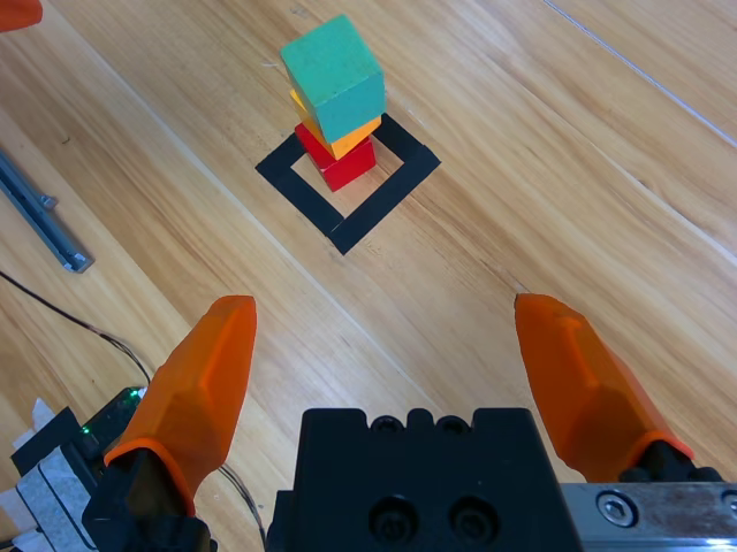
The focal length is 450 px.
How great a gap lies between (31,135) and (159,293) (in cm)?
18.7

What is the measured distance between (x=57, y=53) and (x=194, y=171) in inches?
6.94

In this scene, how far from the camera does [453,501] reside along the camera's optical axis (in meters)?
0.068

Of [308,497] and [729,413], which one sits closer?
[308,497]

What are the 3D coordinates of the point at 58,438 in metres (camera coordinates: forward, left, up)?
(0.333, 0.232, -0.115)

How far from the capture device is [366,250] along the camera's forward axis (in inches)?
13.20

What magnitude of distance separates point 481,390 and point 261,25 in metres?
0.342

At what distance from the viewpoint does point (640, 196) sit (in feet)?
1.056

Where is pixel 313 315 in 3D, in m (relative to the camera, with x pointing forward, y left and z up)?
(0.331, 0.040, -0.022)

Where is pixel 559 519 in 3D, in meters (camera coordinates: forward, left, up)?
(0.066, -0.028, -0.034)

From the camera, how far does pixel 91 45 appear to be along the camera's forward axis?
388mm

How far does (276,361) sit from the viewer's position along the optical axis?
1.075 ft

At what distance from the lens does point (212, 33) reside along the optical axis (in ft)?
1.243

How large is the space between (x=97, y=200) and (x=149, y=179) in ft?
0.151

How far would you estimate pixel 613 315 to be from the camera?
311 millimetres

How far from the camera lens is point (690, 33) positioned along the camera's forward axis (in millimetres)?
338

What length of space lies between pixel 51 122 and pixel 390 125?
0.289 metres

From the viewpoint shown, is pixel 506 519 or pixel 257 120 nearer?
pixel 506 519

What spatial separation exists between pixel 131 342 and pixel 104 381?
3.6 cm

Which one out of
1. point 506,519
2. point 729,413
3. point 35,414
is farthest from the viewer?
point 35,414

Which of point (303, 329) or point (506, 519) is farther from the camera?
point (303, 329)

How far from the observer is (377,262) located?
33.3cm

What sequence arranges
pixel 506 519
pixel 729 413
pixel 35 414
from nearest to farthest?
pixel 506 519 → pixel 729 413 → pixel 35 414
